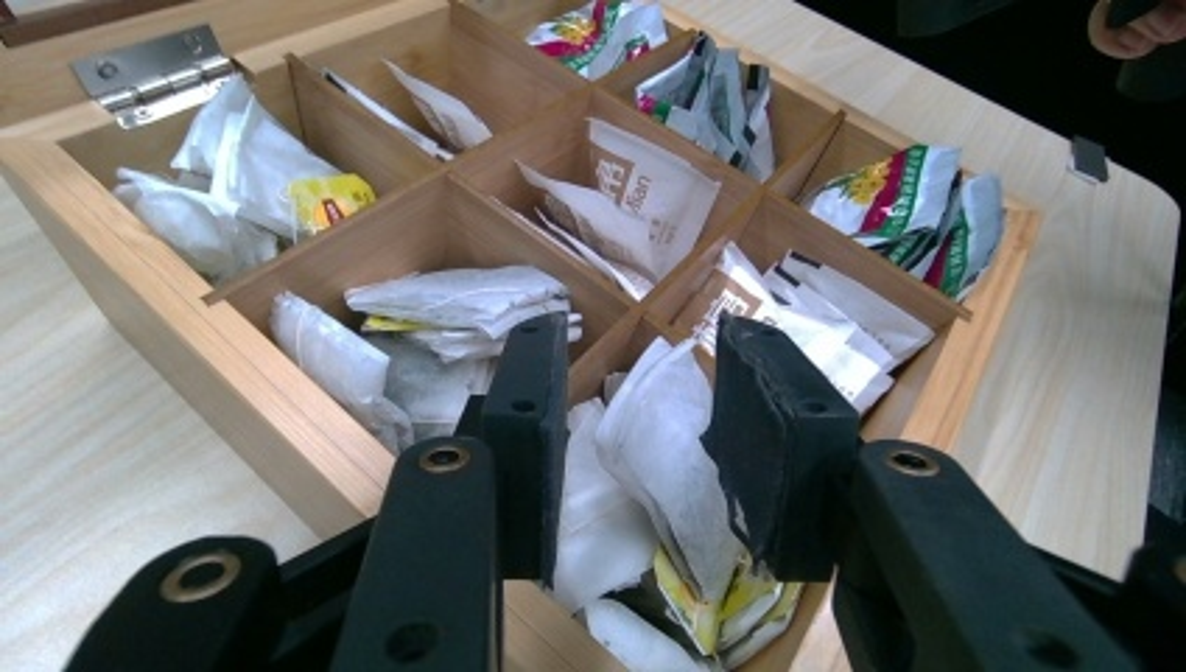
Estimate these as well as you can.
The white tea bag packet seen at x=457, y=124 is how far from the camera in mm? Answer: 205 millimetres.
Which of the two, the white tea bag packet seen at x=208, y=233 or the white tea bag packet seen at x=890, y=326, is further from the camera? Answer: The white tea bag packet seen at x=890, y=326.
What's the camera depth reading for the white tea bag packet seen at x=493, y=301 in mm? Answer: 136 millimetres.
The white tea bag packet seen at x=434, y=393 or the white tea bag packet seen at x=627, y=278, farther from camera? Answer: The white tea bag packet seen at x=627, y=278.
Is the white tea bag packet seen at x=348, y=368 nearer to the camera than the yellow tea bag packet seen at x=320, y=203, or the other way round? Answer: The white tea bag packet.
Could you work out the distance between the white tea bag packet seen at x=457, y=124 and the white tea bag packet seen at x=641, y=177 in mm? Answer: 65 millimetres.
